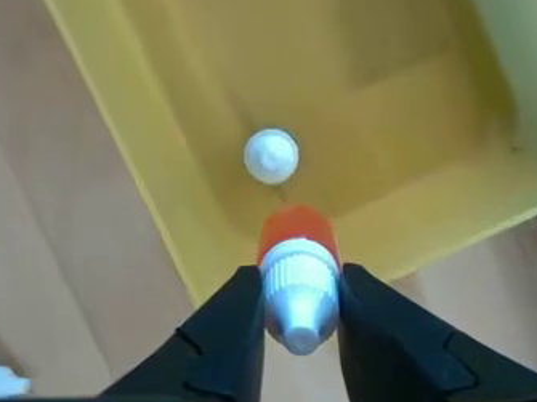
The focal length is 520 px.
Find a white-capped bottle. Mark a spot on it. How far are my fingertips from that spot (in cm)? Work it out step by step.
Where the fingertips would meet: pixel (309, 298), depth ≈ 10.9 cm
White-capped bottle: pixel (270, 157), depth ≈ 19.0 cm
Forward = object depth - fingertip depth = 19.0 - 10.9 = 8.1 cm
Right of the fingertips ≈ -0.6 cm
Down from the fingertips ≈ -3.7 cm
Distance = sqrt(forward^2 + right^2 + down^2) = sqrt(8.1^2 + (-0.6)^2 + (-3.7)^2) = 8.9 cm
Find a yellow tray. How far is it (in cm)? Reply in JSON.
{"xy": [423, 96], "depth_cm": 20.1}
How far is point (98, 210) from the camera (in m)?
0.210
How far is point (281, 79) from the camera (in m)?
0.201
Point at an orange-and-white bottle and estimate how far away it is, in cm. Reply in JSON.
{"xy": [297, 276], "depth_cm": 9.6}
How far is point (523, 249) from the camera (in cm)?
21.1
